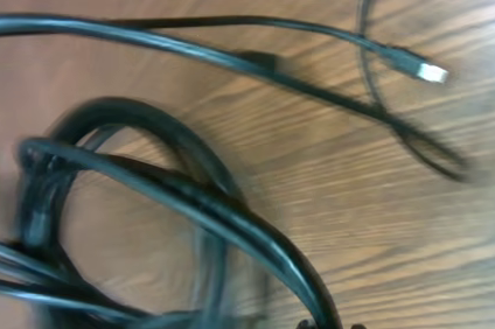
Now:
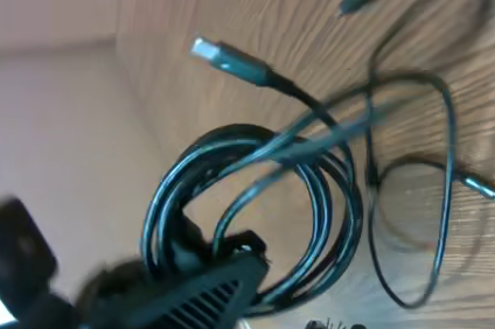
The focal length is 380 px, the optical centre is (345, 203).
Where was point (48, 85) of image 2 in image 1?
out of view
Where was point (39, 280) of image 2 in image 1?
moved
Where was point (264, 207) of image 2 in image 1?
[109, 204]
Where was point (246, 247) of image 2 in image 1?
moved
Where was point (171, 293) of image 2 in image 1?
moved
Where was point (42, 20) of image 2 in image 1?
out of view
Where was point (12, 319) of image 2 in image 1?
out of view
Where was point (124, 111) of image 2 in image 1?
out of view
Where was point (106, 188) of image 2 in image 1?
out of view
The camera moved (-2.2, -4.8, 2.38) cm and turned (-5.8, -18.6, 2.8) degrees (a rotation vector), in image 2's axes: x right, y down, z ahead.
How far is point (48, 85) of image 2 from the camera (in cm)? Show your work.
Same point in image 1: out of view, so can't triangulate
Depth ≈ 77.5 cm
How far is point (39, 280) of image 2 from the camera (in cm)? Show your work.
Same point in image 1: it moved, so can't triangulate
Depth ≈ 17.2 cm
